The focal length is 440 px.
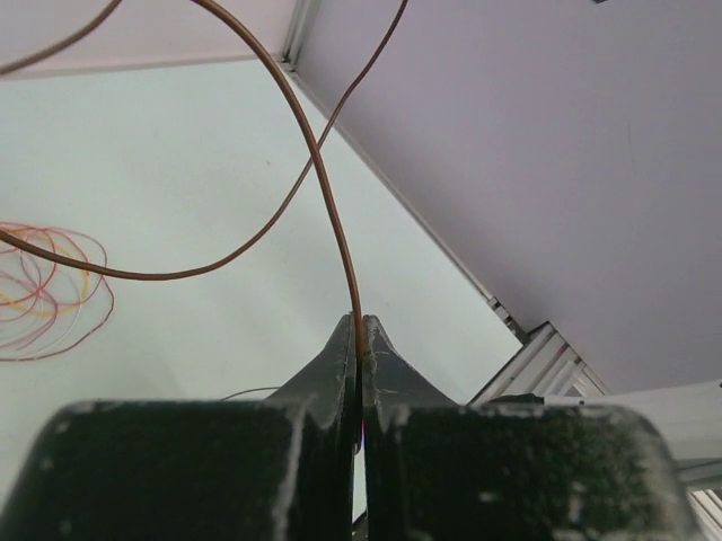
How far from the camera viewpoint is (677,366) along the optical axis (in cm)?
63.1

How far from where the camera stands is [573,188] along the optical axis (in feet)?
2.086

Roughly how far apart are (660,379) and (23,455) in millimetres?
788

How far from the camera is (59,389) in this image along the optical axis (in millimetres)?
413

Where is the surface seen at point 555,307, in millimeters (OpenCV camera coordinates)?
(316, 55, 728)

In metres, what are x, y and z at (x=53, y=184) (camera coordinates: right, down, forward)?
(-0.375, -0.108, 0.526)

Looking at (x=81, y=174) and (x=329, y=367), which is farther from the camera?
(x=81, y=174)

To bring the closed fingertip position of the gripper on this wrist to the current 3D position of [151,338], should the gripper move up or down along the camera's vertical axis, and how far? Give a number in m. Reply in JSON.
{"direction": "down", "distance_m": 0.052}

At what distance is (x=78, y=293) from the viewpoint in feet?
1.536

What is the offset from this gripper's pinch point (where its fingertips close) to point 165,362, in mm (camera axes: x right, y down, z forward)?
(-211, 76, 318)

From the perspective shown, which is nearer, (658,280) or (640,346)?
(658,280)

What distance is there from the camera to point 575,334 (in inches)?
28.41

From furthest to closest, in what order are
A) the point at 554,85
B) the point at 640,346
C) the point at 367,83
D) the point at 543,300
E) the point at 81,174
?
the point at 367,83 → the point at 543,300 → the point at 640,346 → the point at 554,85 → the point at 81,174

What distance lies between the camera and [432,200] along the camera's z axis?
814mm

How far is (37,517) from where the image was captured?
0.030m

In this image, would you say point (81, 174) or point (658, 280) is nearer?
point (81, 174)

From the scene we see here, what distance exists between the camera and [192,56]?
763 millimetres

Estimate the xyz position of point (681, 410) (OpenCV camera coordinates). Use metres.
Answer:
(0.259, 0.112, 0.356)

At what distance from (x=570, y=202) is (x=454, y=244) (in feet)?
0.734

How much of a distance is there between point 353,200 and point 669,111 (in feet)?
1.457

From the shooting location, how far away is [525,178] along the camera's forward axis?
0.679 m

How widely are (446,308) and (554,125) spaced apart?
0.306 meters

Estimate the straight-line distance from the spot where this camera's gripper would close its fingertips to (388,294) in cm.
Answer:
50.2

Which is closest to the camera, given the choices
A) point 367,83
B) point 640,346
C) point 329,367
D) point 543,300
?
point 329,367

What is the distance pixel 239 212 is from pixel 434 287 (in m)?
0.316

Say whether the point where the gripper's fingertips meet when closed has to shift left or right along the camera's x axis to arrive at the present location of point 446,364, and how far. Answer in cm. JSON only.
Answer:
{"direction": "right", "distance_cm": 11.7}

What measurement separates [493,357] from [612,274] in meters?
0.212
